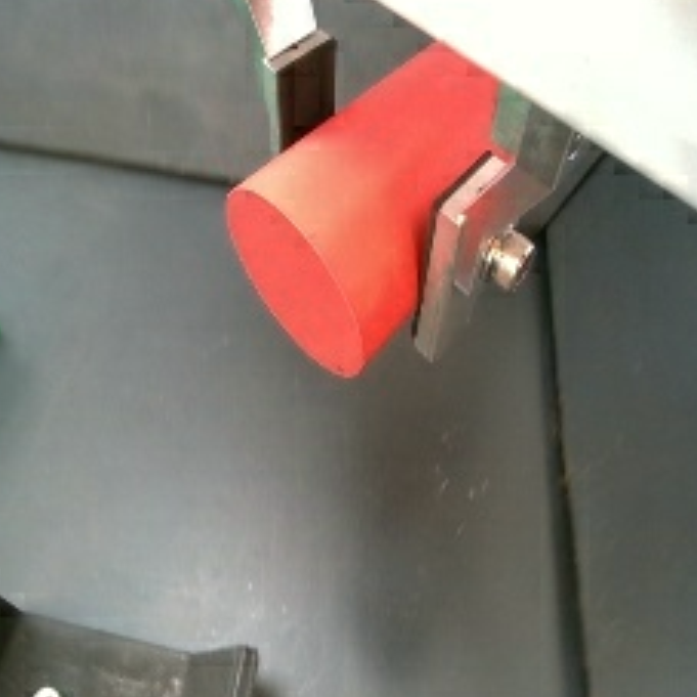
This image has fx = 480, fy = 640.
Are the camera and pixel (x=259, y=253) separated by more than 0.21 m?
nope
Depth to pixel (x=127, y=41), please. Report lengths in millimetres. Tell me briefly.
From the lens, pixel (x=127, y=41) is about 300 mm away.
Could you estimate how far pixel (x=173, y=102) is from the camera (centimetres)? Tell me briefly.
The camera sees pixel (x=173, y=102) at a depth of 30.3 cm.
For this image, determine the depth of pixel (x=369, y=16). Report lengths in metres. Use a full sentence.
Relative to the camera, pixel (x=369, y=16) sits at a depth of 0.280 m.
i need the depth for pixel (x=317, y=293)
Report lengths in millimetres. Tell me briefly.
Pixel (x=317, y=293) lies at roughly 123 mm from the camera.
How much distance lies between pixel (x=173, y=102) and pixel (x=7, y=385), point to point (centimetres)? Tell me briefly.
The Euclidean distance from pixel (x=173, y=102) to pixel (x=7, y=385) measures 16.0 cm.
